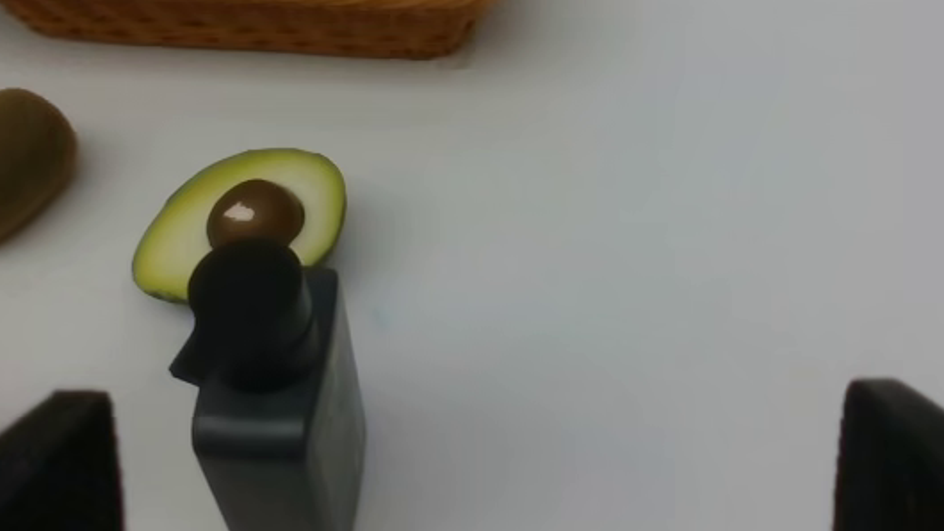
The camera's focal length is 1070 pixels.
Prompt: left shift needed to align gripper with the green bottle near [278, 419]? Yes or no?
Response: yes

Prompt: Work out how far the gripper fingertips are from the avocado near [241, 220].
Response: That's about 12.6 in.

Prompt: How much more must the gripper move forward for its fingers to be level with the green bottle near [278, 419]?
Response: The green bottle near [278, 419] is 6.2 in ahead.

